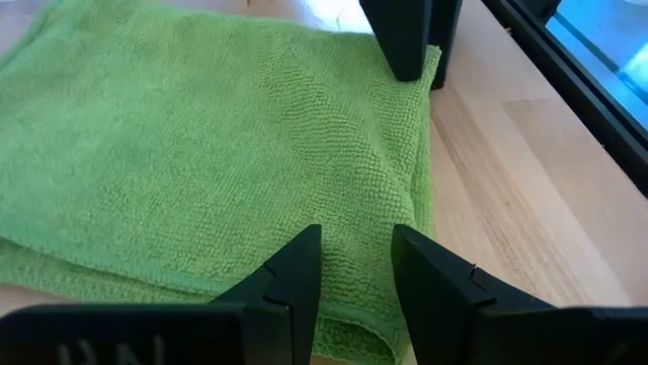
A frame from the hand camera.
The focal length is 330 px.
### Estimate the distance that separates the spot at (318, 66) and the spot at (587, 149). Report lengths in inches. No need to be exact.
It comes to 6 in.

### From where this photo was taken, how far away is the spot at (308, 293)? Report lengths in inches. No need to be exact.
3 in from the camera.

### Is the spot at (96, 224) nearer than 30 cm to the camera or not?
yes

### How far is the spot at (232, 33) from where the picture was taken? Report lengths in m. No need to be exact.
0.18 m.

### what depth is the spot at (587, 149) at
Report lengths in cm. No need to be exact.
Close to 18 cm.

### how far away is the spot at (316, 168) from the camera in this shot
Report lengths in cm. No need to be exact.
The depth is 14 cm.

